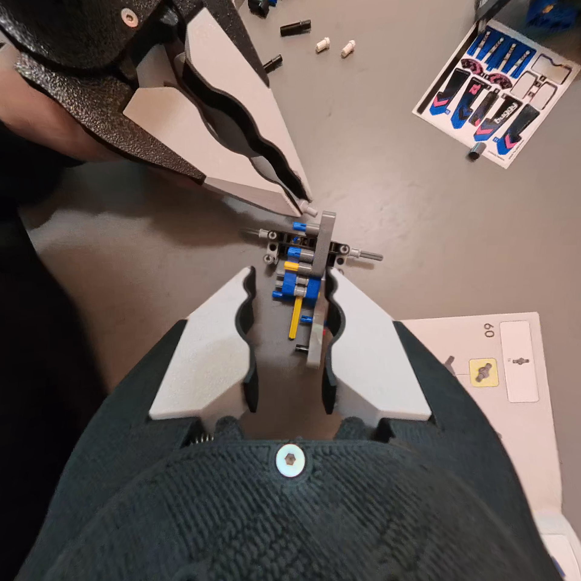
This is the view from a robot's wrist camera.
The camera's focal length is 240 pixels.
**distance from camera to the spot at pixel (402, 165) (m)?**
0.182 metres.

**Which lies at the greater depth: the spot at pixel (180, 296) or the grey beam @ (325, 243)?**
The more distant is the spot at pixel (180, 296).

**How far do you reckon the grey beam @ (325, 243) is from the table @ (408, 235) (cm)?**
My estimate is 7.5 centimetres.

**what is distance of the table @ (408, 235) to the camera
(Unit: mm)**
The table @ (408, 235) sits about 180 millimetres away.

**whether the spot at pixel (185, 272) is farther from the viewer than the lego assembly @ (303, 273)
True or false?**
True

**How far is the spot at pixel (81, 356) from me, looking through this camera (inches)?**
Depth: 8.0 inches.

